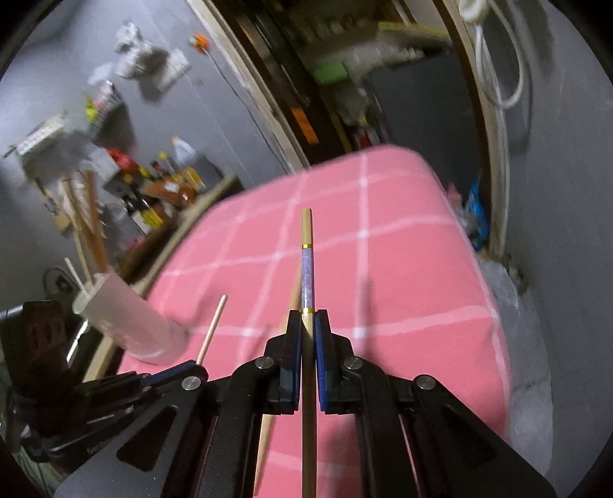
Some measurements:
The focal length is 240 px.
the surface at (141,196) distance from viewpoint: 76.1 cm
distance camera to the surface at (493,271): 80.6 cm
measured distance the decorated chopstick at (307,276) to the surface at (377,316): 7.6 cm
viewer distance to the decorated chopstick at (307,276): 12.9 cm
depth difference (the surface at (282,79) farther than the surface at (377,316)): 91.8 cm
